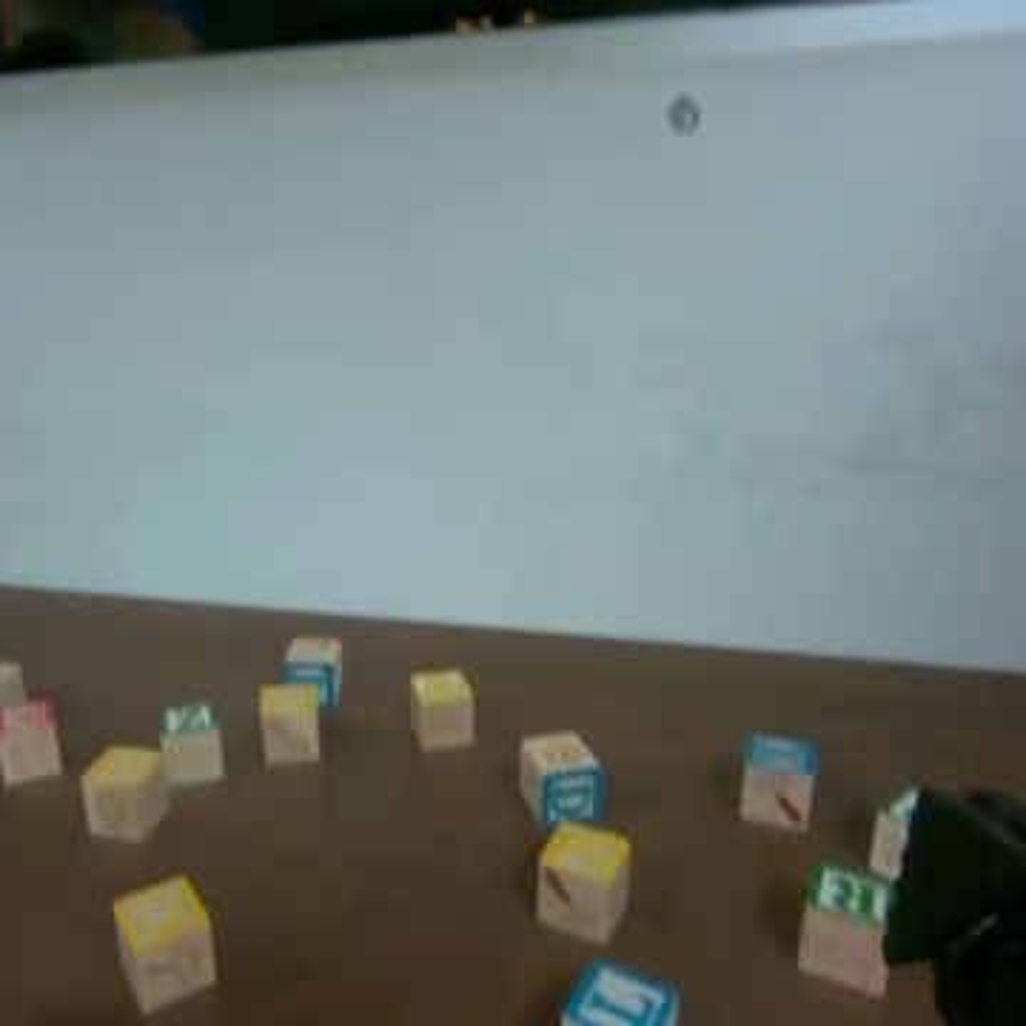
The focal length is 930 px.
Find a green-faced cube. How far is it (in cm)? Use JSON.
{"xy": [195, 728], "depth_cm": 49.9}
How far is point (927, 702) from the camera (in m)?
0.56
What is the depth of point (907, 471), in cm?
57.5
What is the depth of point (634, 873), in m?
0.43
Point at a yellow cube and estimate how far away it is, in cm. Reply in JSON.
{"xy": [163, 921], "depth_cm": 36.1}
